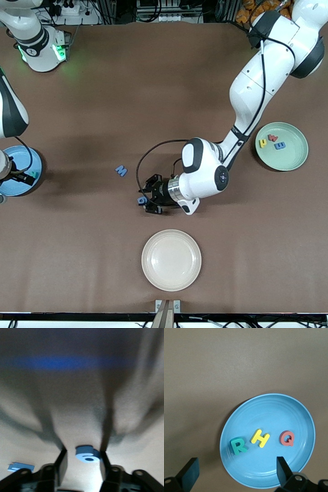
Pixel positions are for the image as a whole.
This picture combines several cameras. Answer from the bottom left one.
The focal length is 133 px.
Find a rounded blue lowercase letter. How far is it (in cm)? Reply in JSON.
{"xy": [87, 454], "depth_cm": 13.9}
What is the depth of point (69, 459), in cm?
17.9
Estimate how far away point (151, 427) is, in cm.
10.5
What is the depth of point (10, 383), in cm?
7.3
